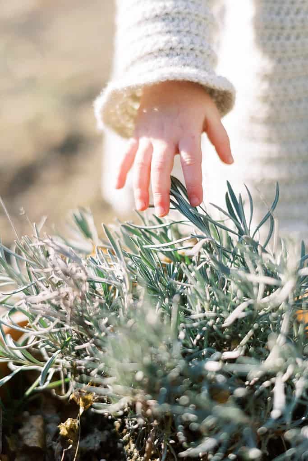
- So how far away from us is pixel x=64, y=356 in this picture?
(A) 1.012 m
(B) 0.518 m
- B
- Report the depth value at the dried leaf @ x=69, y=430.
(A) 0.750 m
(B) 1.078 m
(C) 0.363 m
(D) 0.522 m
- D
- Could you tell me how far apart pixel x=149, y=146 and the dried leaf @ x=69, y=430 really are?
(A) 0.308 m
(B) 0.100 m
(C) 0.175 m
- A
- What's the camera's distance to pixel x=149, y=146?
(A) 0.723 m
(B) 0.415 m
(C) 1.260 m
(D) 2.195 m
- A
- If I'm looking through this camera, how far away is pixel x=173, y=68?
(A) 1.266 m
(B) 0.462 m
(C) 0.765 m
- C
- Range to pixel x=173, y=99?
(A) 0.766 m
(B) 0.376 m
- A
